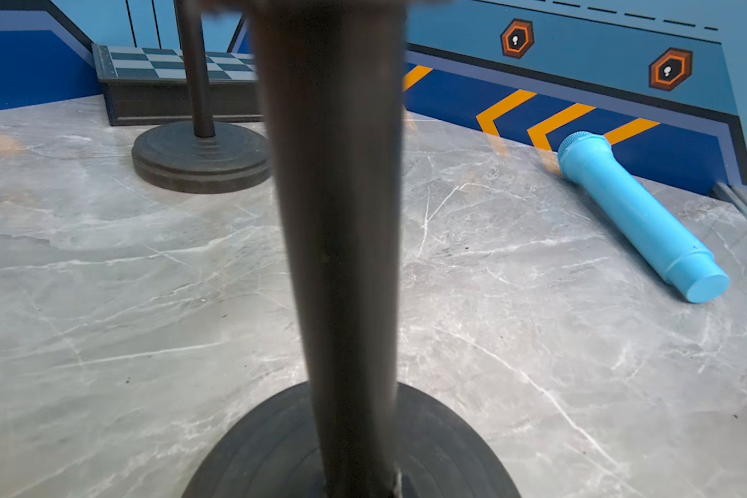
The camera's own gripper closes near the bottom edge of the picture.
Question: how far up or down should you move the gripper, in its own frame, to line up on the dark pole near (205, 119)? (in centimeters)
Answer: 6.9 centimeters up

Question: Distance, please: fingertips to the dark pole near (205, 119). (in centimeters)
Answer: 29.7 centimeters

